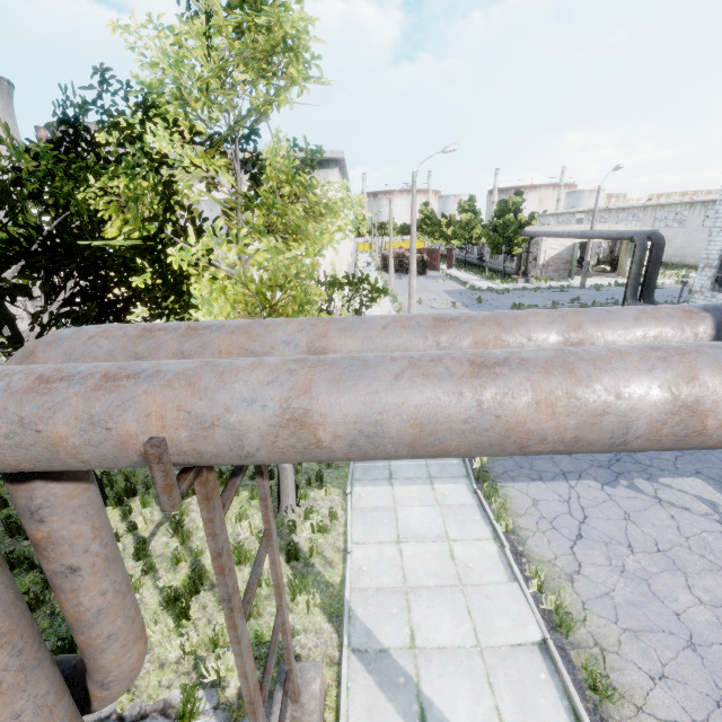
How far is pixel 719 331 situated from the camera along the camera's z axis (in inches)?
103

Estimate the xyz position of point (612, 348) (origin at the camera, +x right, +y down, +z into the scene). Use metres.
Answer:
(1.33, -0.07, 1.91)

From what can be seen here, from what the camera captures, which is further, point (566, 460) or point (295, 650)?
point (566, 460)

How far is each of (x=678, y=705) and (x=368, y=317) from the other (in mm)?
6686

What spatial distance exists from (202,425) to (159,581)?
6.95 m

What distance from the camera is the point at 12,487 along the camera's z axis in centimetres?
301

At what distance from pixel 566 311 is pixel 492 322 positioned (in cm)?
61

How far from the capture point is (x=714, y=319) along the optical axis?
8.70 ft

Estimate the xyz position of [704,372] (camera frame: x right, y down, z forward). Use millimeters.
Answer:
(1668, 58, 1753)

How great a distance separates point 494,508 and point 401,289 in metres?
32.0

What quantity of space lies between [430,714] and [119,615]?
4.10m

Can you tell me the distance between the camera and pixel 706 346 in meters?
1.89

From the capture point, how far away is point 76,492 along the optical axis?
3.25m

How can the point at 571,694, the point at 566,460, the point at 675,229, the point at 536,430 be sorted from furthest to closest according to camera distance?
the point at 675,229, the point at 566,460, the point at 571,694, the point at 536,430

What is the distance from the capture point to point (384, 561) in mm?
6980

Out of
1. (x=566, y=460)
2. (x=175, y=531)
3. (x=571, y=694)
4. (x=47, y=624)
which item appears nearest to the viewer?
(x=571, y=694)

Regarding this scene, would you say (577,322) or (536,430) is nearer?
(536,430)

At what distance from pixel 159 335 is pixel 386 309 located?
26.6m

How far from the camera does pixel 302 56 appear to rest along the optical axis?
4891 mm

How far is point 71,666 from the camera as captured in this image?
427cm

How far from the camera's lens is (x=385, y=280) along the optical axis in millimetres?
44031

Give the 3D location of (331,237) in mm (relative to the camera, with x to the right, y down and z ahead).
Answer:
(-480, -1982, 5793)

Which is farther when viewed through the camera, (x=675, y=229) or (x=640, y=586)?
(x=675, y=229)
